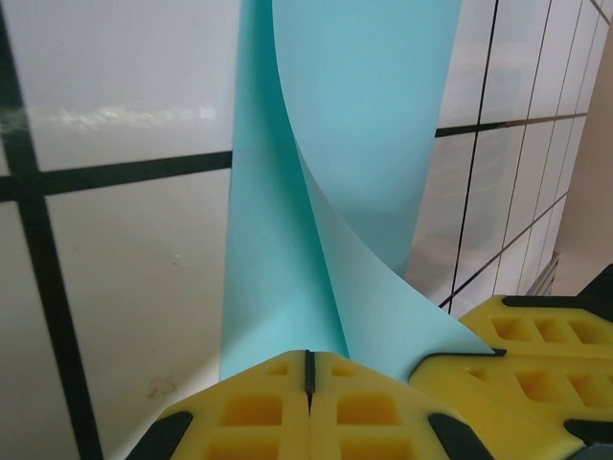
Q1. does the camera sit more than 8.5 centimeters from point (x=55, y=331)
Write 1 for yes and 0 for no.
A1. 0

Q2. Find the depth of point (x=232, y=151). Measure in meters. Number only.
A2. 0.087

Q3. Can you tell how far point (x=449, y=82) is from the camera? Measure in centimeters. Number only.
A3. 16.2

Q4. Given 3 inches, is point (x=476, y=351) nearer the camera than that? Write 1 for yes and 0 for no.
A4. 0

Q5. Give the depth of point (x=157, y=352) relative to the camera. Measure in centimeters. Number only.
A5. 8.4

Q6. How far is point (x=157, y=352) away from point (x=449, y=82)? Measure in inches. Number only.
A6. 6.0

